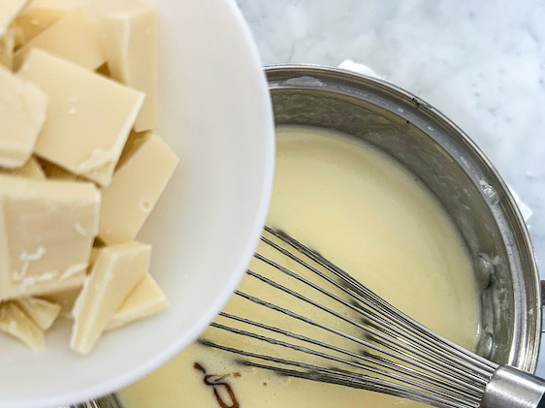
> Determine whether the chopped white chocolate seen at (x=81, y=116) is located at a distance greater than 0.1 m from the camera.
Yes.
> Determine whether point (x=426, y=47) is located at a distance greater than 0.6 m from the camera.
No.
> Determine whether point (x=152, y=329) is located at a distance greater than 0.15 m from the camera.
Yes.
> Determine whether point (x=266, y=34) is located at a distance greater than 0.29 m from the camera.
Yes.
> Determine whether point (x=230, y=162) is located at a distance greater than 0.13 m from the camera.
Yes.
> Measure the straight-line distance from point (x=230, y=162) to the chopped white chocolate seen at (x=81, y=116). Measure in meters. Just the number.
0.050
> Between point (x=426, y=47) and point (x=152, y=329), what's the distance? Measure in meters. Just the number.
0.223
